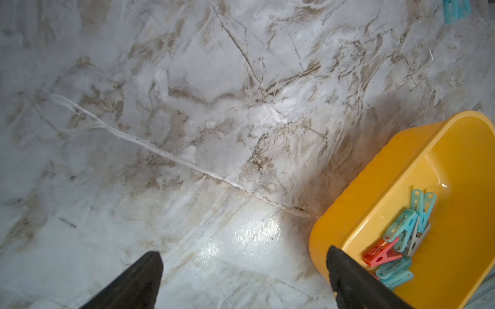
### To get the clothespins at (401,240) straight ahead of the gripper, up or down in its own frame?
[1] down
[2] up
[1]

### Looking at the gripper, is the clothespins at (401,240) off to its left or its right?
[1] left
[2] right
[2]

